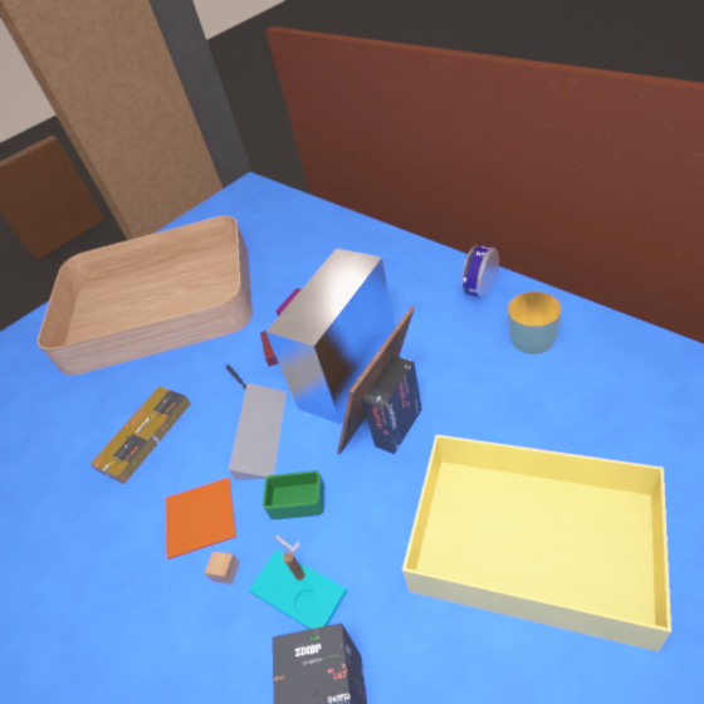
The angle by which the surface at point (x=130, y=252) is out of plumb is 0°.
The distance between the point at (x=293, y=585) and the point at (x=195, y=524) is 17 cm.
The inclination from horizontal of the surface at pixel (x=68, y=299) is 89°.
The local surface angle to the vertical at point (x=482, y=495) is 90°.
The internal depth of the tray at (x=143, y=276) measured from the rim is 7 cm.
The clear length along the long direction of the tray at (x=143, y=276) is 37 cm.
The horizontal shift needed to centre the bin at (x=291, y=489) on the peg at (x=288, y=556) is 11 cm.
